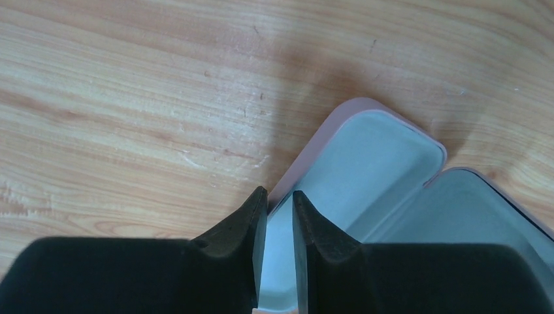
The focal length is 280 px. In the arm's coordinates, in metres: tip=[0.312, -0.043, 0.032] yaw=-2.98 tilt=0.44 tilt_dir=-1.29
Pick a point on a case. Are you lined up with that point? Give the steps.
Case: pixel (368, 165)
Spot straight below the gripper: (281, 192)
Offset right in the picture ~ 0.047 m
Offset up in the picture ~ 0.013 m
Picture right, in the arm's axes = (cos(yaw), sin(yaw)) = (cos(-2.98), sin(-2.98)) = (-0.987, -0.161)
Picture up, in the arm's axes = (-sin(yaw), cos(yaw)) = (0.161, -0.987)
Move = offset right * picture right + offset up * picture up = 0.047 * (-0.987, -0.161) + 0.013 * (0.161, -0.987) = (-0.044, -0.020) m
Goal = tip + move = (0.312, -0.043) + (-0.044, -0.020) = (0.268, -0.063) m
Distance to move = sqrt((-0.044)**2 + (-0.020)**2) = 0.048 m
Lined up (within 0.02 m)? 0.048 >= 0.02, so no
